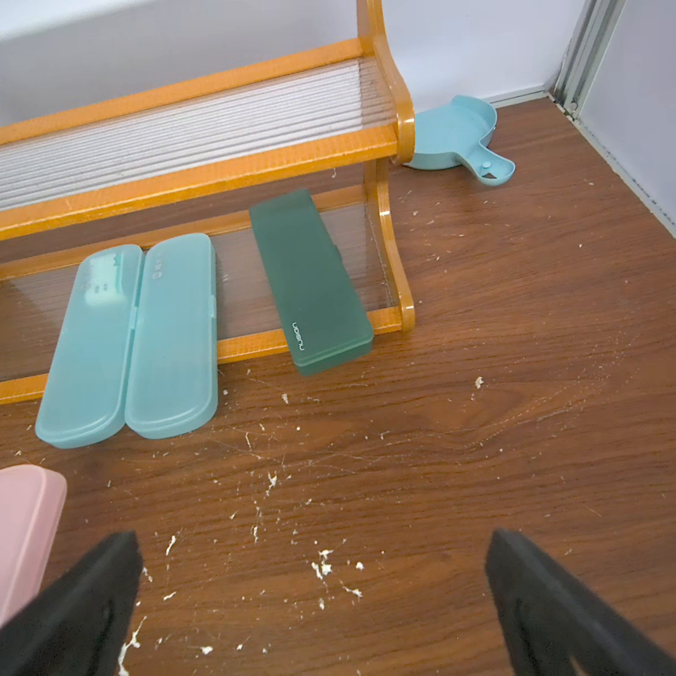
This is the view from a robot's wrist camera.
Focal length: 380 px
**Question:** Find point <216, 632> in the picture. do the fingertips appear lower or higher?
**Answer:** higher

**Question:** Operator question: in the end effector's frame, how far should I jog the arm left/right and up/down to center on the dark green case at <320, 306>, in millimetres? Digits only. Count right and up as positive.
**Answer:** [19, -39]

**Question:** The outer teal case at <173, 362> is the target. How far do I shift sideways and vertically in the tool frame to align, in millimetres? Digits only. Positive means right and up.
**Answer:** [-113, -82]

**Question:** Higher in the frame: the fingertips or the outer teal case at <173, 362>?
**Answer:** the outer teal case at <173, 362>

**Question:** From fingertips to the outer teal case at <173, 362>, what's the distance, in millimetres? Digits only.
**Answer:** 273

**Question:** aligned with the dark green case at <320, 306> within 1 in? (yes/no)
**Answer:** no

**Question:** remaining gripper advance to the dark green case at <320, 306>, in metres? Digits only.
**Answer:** 0.254

